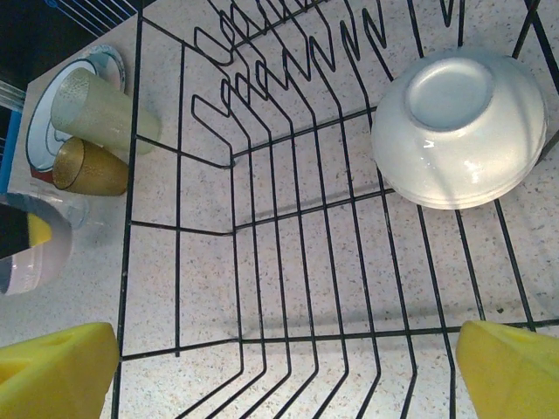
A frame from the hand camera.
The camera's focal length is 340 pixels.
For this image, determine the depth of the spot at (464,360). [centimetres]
9 centimetres
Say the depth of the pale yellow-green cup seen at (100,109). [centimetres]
40 centimetres
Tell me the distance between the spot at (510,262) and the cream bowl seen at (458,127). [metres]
0.12 metres
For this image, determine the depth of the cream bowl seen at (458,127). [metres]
0.20 metres
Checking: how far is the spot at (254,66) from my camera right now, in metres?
0.41 metres
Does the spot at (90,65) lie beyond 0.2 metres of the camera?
yes
